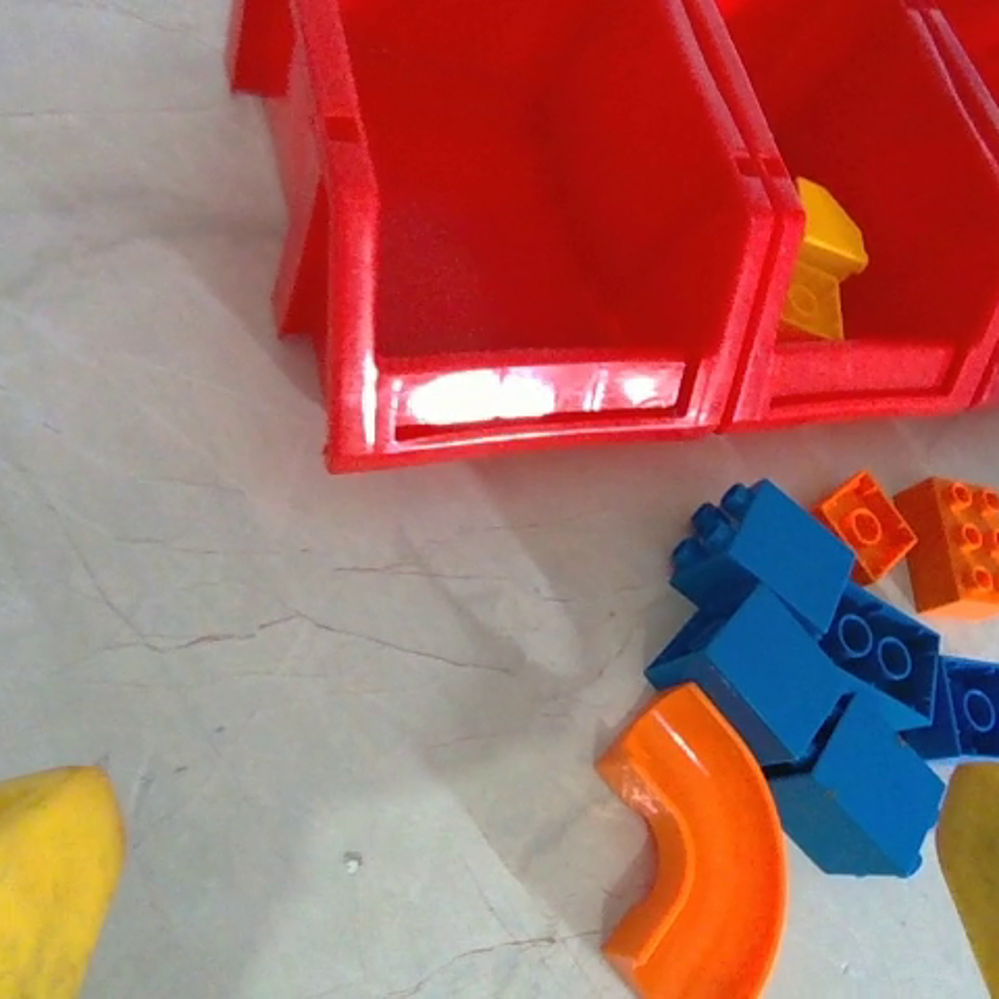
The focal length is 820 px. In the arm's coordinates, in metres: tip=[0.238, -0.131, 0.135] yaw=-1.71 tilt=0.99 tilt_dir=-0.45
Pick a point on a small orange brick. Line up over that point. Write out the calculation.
Small orange brick: pixel (854, 510)
Going straight down, the gripper lands at: (313, 861)
Gap right in the picture ≈ 0.172 m
Gap up in the picture ≈ 0.114 m
Picture right, in the arm's axes = (cos(yaw), sin(yaw)) = (cos(-1.71), sin(-1.71)) = (-0.139, -0.990)
Picture up, in the arm's axes = (-sin(yaw), cos(yaw)) = (0.990, -0.139)
Move = gap right × picture right + gap up × picture up = 0.172 × (-0.139, -0.990) + 0.114 × (0.990, -0.139) = (0.089, -0.186) m
Goal = tip + move = (0.238, -0.131) + (0.089, -0.186) = (0.327, -0.317) m
Length of the move = √(0.089² + (-0.186)²) = 0.206 m
Already lined up (within 0.02 m)? 0.206 ≥ 0.02, so no
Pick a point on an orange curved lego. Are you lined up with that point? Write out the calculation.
Orange curved lego: pixel (702, 937)
Going straight down, the gripper lands at: (313, 861)
Gap right in the picture ≈ 0.096 m
Gap up in the picture ≈ -0.017 m
Picture right, in the arm's axes = (cos(yaw), sin(yaw)) = (cos(-1.71), sin(-1.71)) = (-0.139, -0.990)
Picture up, in the arm's axes = (-sin(yaw), cos(yaw)) = (0.990, -0.139)
Move = gap right × picture right + gap up × picture up = 0.096 × (-0.139, -0.990) + (-0.017) × (0.990, -0.139) = (-0.030, -0.093) m
Goal = tip + move = (0.238, -0.131) + (-0.030, -0.093) = (0.208, -0.224) m
Length of the move = √((-0.030)² + (-0.093)²) = 0.098 m
Lined up (within 0.02 m)? 0.098 ≥ 0.02, so no
